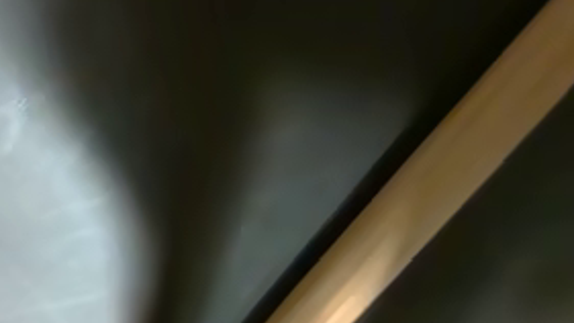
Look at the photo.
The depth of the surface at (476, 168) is 6 centimetres.
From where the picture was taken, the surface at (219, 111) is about 6 centimetres away.
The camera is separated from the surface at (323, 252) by 7 centimetres.
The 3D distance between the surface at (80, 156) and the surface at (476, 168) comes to 4 centimetres.
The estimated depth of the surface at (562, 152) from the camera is 6 centimetres.
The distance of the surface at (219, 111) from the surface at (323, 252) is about 2 centimetres.
